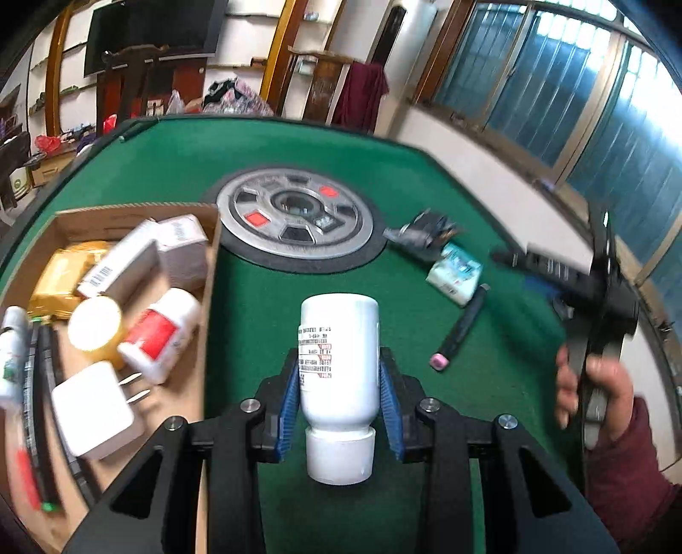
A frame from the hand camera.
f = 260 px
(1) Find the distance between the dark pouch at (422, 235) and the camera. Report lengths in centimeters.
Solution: 28.0
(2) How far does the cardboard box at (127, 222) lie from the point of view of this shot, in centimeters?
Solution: 17.5
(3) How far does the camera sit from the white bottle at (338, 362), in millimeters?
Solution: 96
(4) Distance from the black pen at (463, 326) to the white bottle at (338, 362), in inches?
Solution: 7.0
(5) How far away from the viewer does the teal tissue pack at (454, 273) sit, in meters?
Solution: 0.265
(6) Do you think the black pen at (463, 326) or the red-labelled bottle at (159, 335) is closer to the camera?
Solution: red-labelled bottle
